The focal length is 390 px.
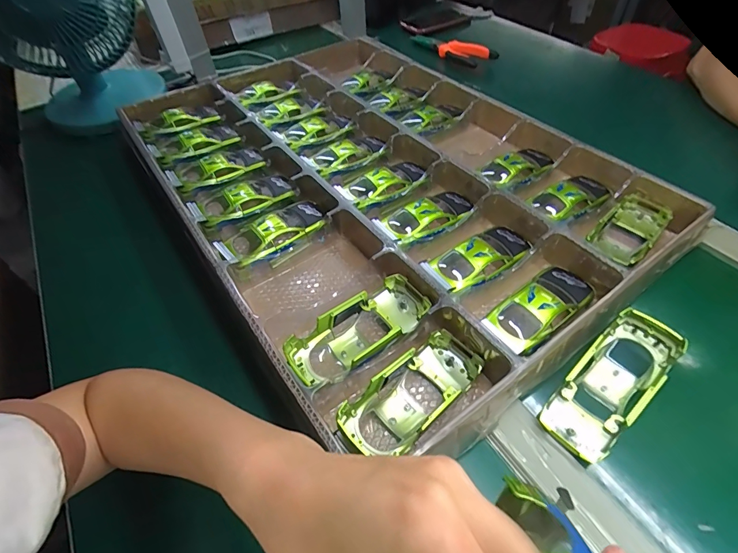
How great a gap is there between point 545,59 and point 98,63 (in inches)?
30.04

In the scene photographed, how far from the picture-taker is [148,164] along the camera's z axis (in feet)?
1.58

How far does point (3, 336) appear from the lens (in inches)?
37.76

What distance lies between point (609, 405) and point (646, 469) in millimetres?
50

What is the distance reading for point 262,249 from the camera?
40.8 centimetres

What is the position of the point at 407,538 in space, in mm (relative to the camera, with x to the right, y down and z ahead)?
(12, 78, 116)

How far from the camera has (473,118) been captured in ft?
1.95

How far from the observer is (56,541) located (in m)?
0.29

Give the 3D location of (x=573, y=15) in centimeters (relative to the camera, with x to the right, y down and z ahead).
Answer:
(116.3, -148.4, 222.0)

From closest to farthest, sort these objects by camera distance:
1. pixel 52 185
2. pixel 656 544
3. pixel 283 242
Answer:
pixel 656 544 < pixel 283 242 < pixel 52 185

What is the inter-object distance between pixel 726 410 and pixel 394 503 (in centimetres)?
35.4

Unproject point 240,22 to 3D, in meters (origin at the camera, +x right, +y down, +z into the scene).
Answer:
(-0.285, -0.566, 0.867)

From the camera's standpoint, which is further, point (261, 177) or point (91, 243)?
point (91, 243)

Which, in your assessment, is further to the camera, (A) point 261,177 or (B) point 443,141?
(B) point 443,141

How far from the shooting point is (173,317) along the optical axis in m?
1.00

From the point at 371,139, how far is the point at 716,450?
0.50 m

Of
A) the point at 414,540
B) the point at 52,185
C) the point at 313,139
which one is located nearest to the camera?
the point at 414,540

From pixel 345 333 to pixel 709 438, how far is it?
0.31m

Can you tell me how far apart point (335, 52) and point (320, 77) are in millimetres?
112

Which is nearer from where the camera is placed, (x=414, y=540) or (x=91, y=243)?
(x=414, y=540)

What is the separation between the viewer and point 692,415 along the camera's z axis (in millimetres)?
323

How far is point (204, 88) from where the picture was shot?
0.63 meters

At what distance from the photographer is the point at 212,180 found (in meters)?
0.50
